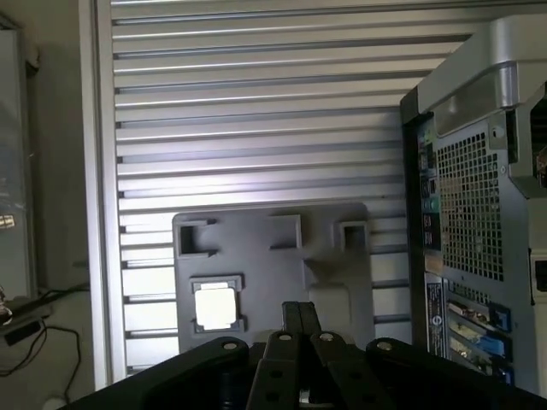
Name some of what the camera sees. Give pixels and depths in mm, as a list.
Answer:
- cpu (215, 306): 350 mm

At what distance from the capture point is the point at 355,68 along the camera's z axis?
0.38m

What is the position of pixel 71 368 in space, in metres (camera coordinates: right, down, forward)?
(-0.716, 0.568, 1.181)

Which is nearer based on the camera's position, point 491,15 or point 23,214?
point 491,15

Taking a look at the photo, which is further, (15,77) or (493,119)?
(15,77)

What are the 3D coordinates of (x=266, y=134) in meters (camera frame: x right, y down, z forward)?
(-0.008, -0.083, 0.375)

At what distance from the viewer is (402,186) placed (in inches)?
14.74

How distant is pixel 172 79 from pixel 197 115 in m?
0.05

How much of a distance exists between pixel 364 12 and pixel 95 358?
19.35 inches

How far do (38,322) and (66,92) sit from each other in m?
0.83

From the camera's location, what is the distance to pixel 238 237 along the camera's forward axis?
14.45 inches

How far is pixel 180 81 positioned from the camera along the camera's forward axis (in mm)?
377

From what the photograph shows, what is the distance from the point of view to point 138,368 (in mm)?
370

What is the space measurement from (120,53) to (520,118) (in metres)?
0.39

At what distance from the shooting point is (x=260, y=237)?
0.37 m

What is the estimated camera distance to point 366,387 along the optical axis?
0.08 metres

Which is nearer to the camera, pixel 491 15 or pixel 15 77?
pixel 491 15

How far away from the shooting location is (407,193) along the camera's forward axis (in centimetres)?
36.2
